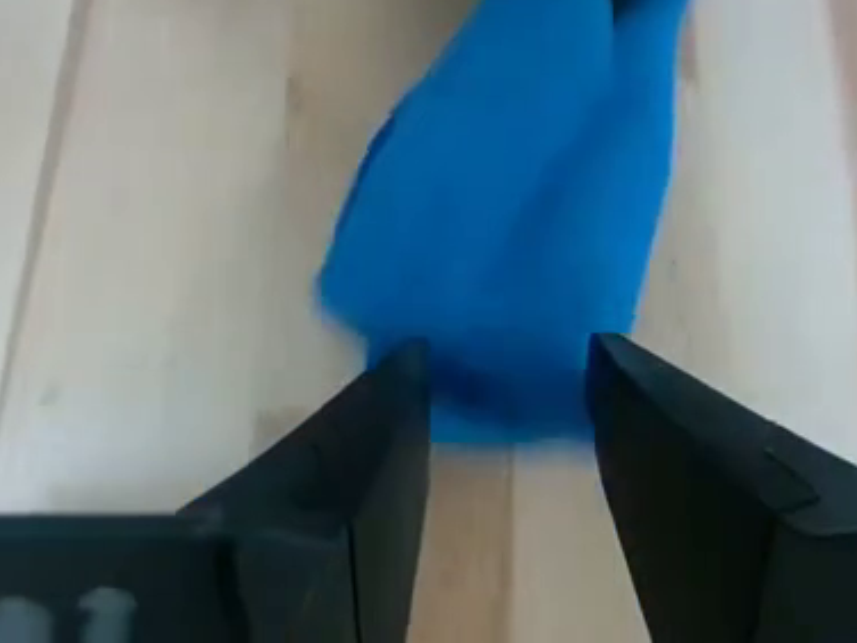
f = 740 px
- forward gap from fingertips along the gripper's axis to the blue towel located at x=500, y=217: 1.9 cm.
- Up/down (gripper camera) from the gripper axis to the blue towel: Up.
